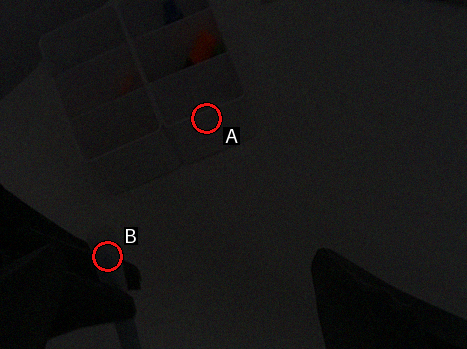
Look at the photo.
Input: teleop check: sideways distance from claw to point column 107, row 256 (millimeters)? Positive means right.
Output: -38
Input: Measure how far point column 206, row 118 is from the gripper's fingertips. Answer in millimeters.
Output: 338
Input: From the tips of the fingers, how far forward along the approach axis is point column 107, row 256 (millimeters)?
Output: 30
